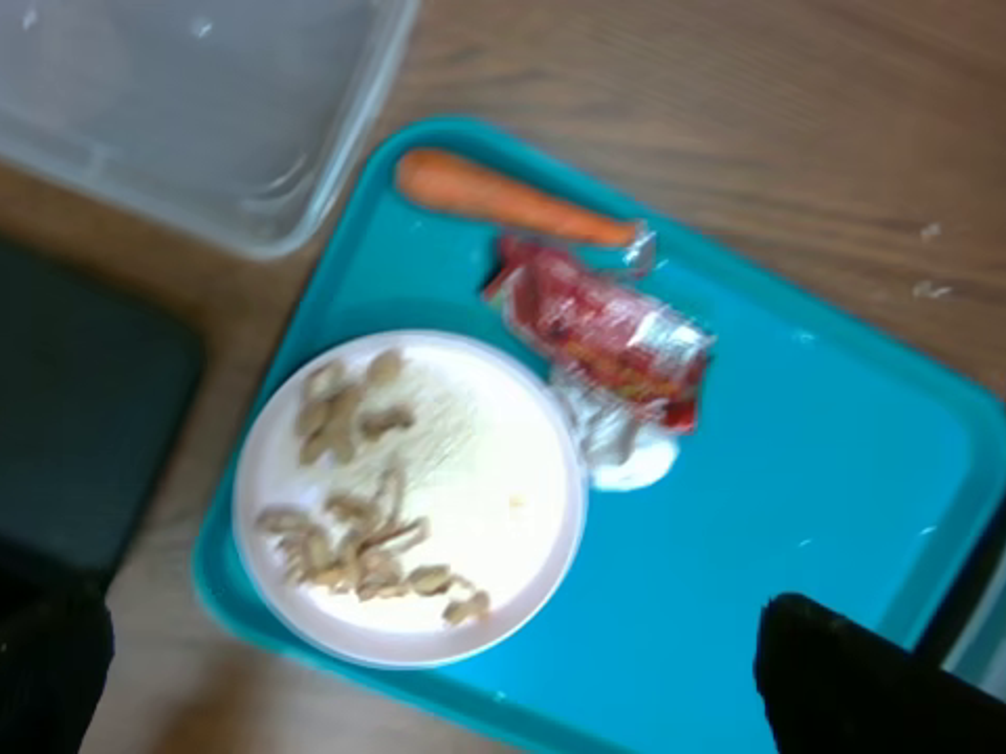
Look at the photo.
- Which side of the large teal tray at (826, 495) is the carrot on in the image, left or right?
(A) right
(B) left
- (B)
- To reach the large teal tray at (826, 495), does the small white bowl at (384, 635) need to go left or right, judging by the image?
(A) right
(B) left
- (A)
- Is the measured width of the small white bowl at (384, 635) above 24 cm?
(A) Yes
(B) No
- (B)
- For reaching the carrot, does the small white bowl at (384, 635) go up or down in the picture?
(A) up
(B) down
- (A)
